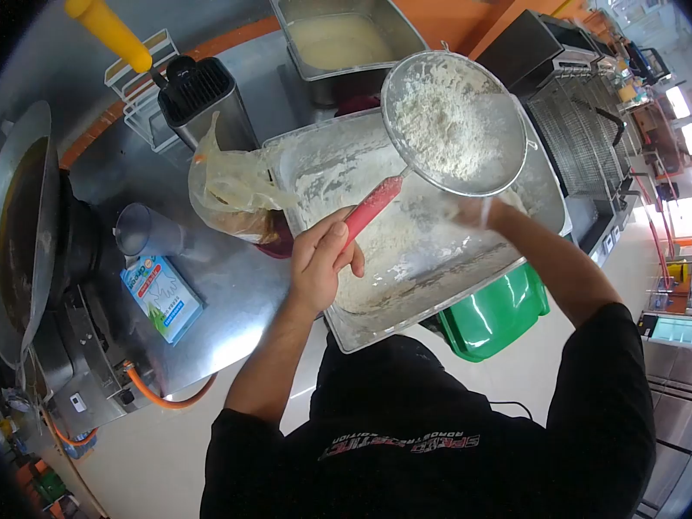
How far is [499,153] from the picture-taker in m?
0.33

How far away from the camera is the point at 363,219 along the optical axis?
0.913 feet

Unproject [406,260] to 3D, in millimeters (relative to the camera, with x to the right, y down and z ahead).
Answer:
(117, 2, 508)

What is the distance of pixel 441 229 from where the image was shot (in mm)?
519

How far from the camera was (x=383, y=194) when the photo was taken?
279 millimetres

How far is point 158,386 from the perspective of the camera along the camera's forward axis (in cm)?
43.6

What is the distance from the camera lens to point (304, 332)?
1.023 feet

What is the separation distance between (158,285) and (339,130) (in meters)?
0.43

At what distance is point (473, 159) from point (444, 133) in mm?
64

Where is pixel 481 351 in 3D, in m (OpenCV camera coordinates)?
(0.387, 0.266, 0.659)

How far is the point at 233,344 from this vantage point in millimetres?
462

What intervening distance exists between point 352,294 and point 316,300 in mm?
200

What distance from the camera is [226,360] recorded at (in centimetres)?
46.5

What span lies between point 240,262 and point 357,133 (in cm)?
31.7

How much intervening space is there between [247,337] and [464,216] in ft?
1.47

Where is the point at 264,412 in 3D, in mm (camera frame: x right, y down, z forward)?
(-122, 224, 331)

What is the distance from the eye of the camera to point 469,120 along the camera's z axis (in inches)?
12.82
